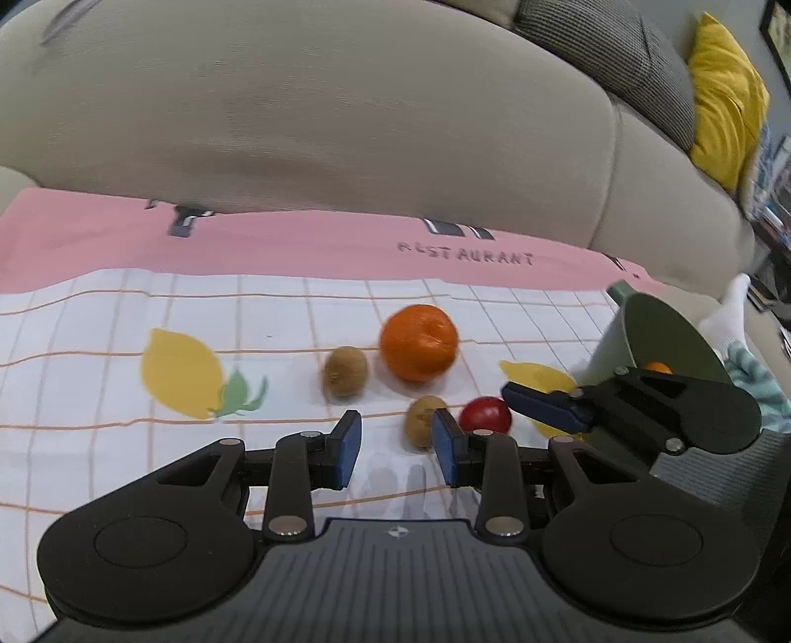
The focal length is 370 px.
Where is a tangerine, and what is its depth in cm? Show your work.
Position in the image: (418, 340)
Endpoints: (386, 365), (451, 321)
Apparent size = √((451 - 386)² + (365 - 321)²) = 78 px
Physical size ≈ 4.6 cm
Depth = focal length × physical size / apparent size = 370 × 4.6 / 78 = 21.8 cm
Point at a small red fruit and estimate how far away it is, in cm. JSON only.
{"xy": [487, 411], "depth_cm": 19.9}
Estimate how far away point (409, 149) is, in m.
0.36
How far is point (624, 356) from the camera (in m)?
0.19
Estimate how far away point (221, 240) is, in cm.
26.4
